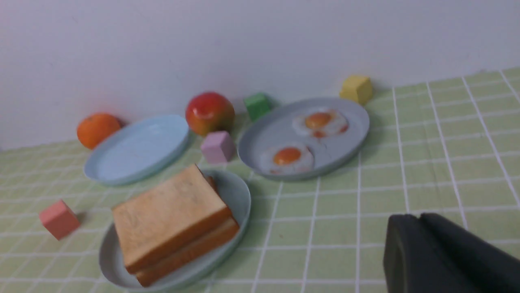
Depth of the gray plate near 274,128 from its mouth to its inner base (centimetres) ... 1.6
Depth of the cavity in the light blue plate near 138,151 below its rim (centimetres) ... 1.7
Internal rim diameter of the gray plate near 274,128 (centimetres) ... 17.8
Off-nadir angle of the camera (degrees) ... 58
